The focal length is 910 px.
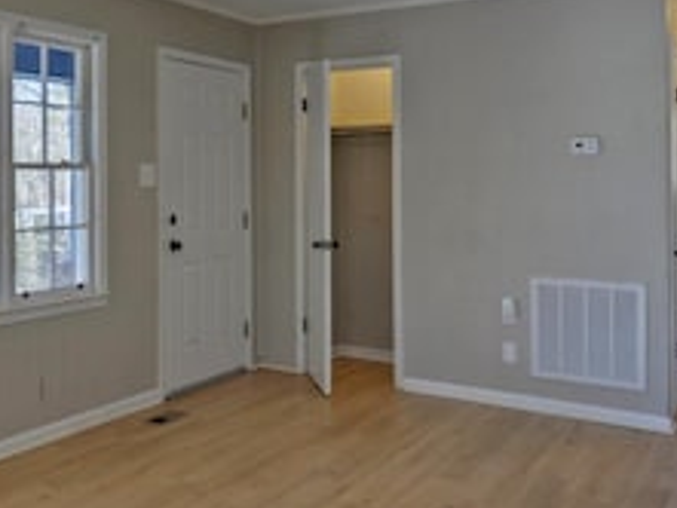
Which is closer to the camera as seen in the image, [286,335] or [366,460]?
[366,460]

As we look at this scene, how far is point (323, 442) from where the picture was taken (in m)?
4.82

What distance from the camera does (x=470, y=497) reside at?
406cm

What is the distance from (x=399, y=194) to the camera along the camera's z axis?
242 inches

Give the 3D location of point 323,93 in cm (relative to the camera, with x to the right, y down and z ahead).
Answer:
(-13, -100, 590)

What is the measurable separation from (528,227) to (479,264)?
364 mm

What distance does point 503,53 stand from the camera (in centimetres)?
580

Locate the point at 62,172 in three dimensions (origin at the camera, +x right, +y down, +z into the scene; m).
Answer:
(-1.47, -0.43, 4.71)

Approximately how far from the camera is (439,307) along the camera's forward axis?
6.04 metres

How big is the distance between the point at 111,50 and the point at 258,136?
1733 mm

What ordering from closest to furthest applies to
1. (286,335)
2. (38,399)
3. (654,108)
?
(38,399) < (654,108) < (286,335)

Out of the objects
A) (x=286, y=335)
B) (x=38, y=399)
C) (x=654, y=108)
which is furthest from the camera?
(x=286, y=335)

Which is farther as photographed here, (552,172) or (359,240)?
(359,240)

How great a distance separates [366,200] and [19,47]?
337 centimetres

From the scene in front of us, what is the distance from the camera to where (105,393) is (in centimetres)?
501

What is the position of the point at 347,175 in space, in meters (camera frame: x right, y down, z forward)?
(0.02, -0.59, 7.25)

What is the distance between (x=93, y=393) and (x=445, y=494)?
201 cm

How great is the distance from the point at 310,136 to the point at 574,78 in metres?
1.55

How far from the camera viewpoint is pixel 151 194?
17.7 ft

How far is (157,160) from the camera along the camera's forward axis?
5.46 metres

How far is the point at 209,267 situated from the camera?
6.07 m

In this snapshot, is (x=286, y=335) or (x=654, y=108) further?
(x=286, y=335)

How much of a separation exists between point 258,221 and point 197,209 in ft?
2.53
